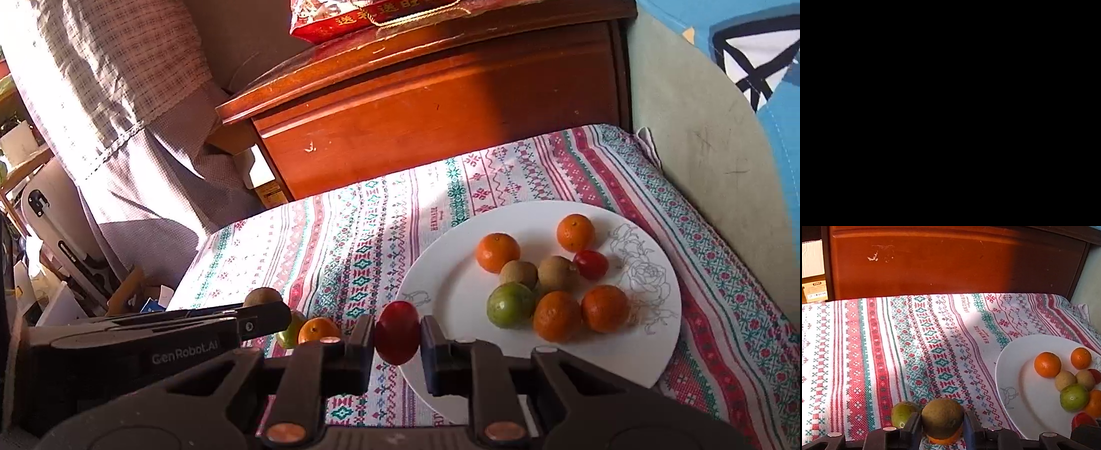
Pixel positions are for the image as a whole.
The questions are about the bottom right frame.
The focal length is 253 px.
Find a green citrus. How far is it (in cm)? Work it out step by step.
Position in the image: (901, 413)
Endpoints: (891, 422), (914, 402)
Span in pixels = √((914 − 891)² + (422 − 402)²) = 30 px
Actual span ≈ 2.7 cm
Depth = focal length × actual span ÷ span in pixels = 253 × 2.7 ÷ 30 = 22.8 cm
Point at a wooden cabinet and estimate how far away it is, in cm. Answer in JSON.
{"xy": [951, 256], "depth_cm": 35.5}
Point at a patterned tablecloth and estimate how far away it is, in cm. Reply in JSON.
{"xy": [808, 367], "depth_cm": 25.7}
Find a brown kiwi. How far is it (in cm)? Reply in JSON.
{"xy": [942, 417], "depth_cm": 14.3}
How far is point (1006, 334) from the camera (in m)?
0.344
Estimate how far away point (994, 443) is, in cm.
10.2
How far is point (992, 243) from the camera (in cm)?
35.3
